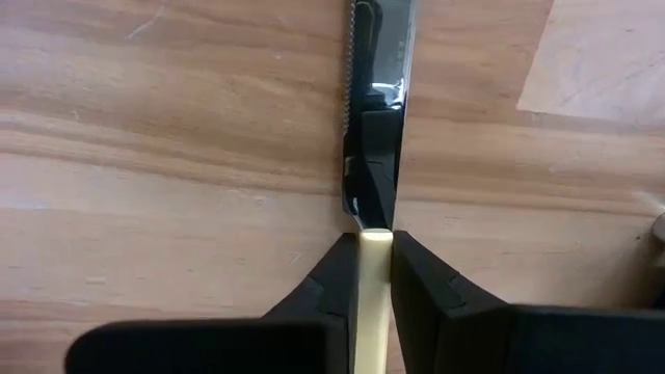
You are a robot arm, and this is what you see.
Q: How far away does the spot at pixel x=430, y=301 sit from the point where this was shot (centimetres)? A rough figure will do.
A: It's about 6 cm away.
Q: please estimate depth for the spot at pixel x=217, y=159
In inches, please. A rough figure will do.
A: The spot at pixel x=217, y=159 sits about 4 in away.
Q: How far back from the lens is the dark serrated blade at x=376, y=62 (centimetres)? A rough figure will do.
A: The depth is 8 cm.
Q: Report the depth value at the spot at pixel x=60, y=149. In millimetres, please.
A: 91 mm or so.
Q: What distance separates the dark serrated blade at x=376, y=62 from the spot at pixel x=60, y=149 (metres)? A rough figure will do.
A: I'd say 0.09 m.
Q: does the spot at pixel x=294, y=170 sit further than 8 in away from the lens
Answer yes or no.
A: no
